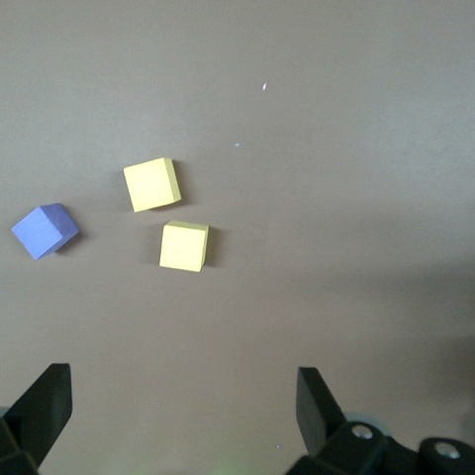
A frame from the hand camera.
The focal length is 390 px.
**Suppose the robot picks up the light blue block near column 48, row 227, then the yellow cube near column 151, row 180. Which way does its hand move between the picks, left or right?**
right

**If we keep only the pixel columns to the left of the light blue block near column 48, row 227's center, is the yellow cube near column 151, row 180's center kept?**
no

